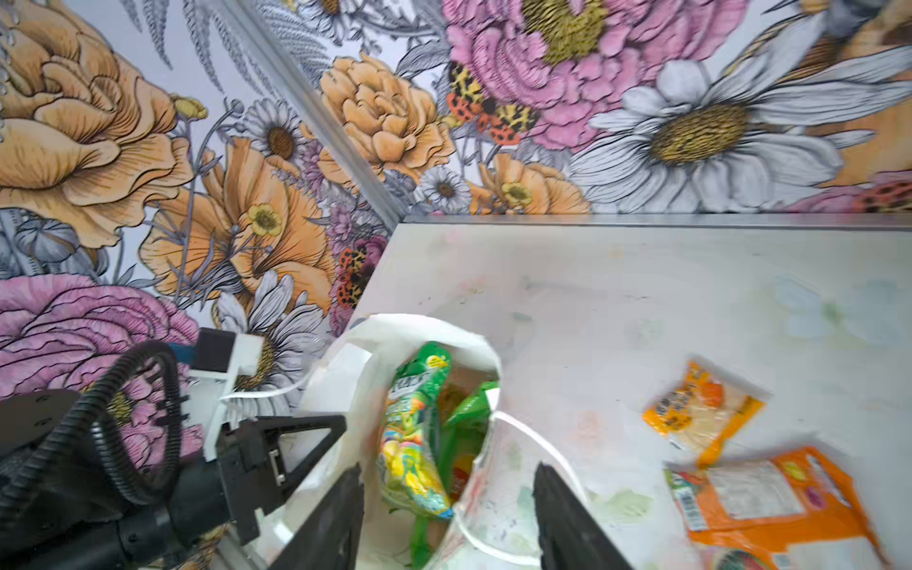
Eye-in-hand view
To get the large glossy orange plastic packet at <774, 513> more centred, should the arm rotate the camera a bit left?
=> No.
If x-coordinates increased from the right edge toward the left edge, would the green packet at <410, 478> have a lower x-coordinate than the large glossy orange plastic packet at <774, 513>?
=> No.
